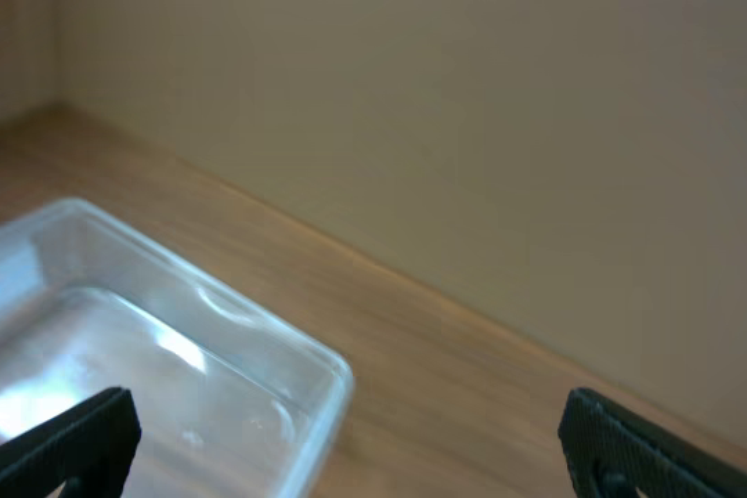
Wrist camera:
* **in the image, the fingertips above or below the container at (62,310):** below
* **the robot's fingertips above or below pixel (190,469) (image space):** above
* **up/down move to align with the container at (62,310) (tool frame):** 17 cm down
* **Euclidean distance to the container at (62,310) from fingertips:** 45 cm
